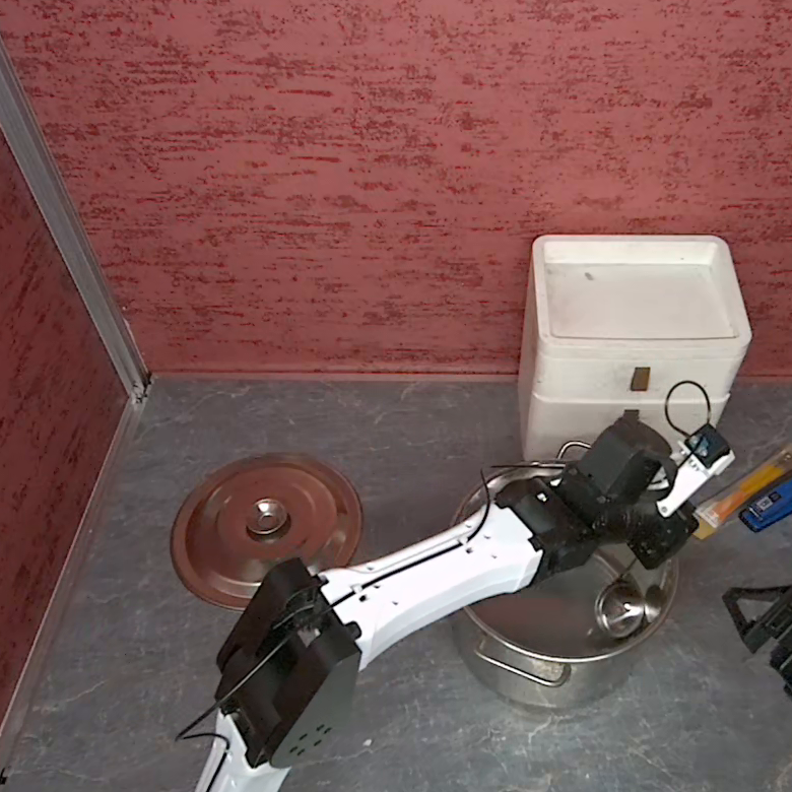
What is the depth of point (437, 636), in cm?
94.3
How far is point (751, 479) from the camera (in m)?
1.104
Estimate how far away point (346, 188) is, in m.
0.994
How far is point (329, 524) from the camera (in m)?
1.046
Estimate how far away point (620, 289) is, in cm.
101.4
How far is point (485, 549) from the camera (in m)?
0.579
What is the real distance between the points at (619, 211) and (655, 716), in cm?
66.6
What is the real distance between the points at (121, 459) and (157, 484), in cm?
13.1
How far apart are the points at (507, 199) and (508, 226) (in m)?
0.049
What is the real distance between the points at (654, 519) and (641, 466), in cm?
10.8
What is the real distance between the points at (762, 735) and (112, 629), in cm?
81.6
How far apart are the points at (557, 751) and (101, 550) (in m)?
0.675
